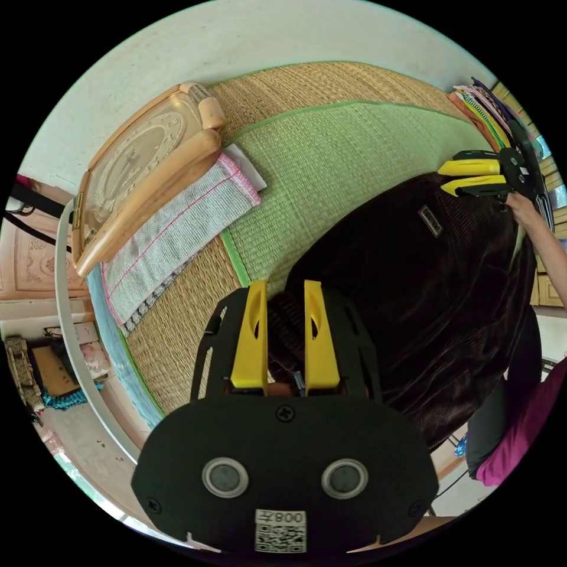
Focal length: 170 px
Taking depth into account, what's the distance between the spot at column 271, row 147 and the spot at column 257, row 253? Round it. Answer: 22 centimeters
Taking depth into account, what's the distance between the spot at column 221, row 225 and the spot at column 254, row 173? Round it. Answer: 11 centimeters
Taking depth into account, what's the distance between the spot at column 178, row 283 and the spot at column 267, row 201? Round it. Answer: 21 centimeters
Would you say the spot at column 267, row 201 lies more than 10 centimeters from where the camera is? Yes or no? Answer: yes
